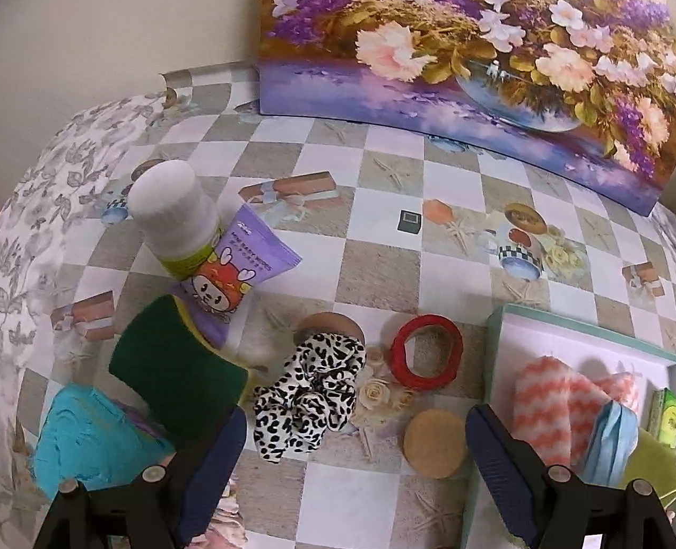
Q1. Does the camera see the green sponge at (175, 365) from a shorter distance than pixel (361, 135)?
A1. yes

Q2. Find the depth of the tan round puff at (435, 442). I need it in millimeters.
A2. approximately 188 mm

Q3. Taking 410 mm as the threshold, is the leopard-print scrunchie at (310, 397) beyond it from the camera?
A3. no

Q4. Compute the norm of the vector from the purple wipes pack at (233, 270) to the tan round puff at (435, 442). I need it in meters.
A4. approximately 0.182 m

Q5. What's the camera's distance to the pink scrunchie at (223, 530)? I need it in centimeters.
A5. approximately 15.2 cm

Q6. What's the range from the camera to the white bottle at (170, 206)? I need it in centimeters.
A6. approximately 17.3 cm

